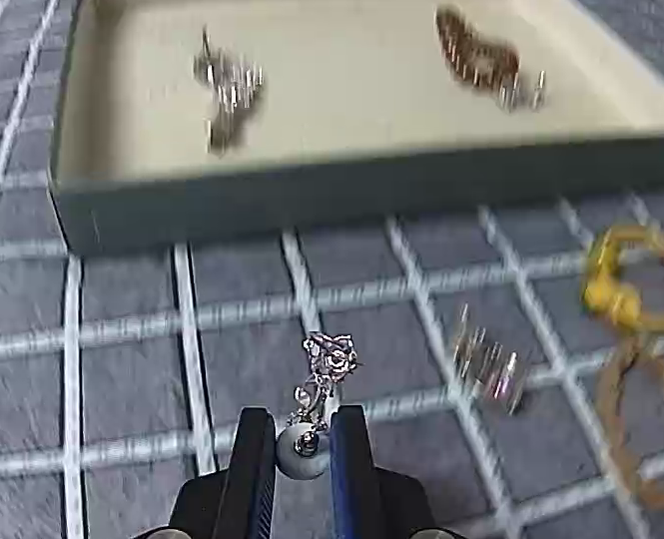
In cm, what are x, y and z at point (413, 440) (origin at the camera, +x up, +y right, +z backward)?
(-5.0, 2.4, -17.5)

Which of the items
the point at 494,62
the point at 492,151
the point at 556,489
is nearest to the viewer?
the point at 556,489

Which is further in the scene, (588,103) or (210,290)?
(588,103)

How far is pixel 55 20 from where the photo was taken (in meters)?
0.339

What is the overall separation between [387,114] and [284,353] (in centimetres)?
13.8

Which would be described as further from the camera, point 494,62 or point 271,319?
point 494,62

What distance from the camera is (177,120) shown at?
26.5cm

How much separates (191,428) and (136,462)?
1.9 centimetres

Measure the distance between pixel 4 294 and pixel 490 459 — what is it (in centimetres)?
17.1

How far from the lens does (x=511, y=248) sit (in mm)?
231

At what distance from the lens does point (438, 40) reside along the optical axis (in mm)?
337

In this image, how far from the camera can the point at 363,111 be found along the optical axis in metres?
0.279

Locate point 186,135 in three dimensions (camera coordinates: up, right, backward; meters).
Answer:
(0.058, -0.063, -0.258)

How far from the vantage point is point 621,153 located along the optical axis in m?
0.240

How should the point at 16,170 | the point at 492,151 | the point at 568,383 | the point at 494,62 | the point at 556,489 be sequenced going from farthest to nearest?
the point at 494,62 → the point at 16,170 → the point at 492,151 → the point at 568,383 → the point at 556,489

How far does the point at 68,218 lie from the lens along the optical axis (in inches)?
7.59

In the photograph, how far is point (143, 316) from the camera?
0.196 m

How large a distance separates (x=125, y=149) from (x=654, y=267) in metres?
0.228

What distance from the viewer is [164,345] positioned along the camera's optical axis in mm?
189

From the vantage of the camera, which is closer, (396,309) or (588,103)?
(396,309)

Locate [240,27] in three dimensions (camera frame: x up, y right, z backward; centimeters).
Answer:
(13.8, -5.1, -33.0)

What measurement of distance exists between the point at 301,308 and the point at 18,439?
100 millimetres

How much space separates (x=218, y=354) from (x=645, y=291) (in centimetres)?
16.3
